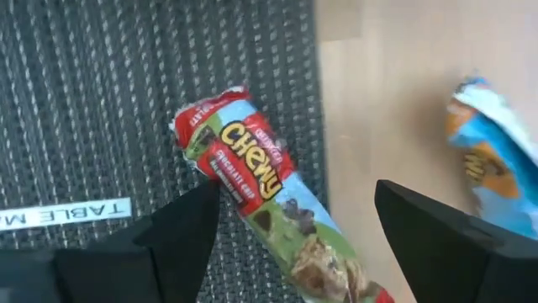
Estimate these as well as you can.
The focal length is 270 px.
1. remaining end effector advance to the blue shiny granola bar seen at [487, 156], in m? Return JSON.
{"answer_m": 0.007}
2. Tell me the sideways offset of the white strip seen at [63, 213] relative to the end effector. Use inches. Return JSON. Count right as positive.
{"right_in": -4.0}
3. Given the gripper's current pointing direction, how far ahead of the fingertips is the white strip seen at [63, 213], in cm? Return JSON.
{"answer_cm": 0.8}
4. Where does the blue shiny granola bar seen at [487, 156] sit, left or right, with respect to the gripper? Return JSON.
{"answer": "right"}
